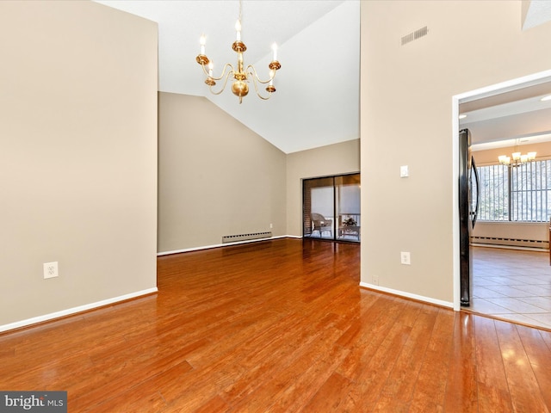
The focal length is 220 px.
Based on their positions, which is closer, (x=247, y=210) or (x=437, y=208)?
(x=437, y=208)

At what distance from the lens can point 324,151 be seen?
6.16 m

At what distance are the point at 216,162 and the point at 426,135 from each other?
4.27 meters

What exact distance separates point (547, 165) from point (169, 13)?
8122 mm

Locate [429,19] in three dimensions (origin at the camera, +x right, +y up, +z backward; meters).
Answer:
(1.52, 1.86, -2.22)

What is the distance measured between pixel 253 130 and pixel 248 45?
108 inches

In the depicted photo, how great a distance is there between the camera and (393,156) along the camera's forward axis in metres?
2.48

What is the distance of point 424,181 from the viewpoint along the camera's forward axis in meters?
2.29

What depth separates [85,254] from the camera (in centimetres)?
219

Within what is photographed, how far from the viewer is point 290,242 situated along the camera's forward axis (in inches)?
240

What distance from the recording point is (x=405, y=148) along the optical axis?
7.86ft

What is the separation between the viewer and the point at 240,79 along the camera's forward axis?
2318mm

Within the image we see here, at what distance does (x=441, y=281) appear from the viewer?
2.17 meters

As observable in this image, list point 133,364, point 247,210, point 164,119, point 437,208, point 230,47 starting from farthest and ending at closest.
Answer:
point 247,210
point 164,119
point 230,47
point 437,208
point 133,364

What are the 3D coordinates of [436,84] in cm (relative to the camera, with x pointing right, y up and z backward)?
(158, 120, -220)

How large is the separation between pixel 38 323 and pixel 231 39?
3924 millimetres

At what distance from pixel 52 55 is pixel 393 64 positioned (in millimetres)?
3357

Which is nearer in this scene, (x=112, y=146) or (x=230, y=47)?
(x=112, y=146)

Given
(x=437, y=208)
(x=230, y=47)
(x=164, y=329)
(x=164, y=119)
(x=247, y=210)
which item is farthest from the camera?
(x=247, y=210)

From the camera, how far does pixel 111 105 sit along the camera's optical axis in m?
2.33

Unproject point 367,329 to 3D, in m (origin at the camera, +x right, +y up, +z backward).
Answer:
(0.73, -0.98, -1.79)

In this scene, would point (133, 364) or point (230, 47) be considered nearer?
point (133, 364)

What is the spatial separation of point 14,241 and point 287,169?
5.94 meters
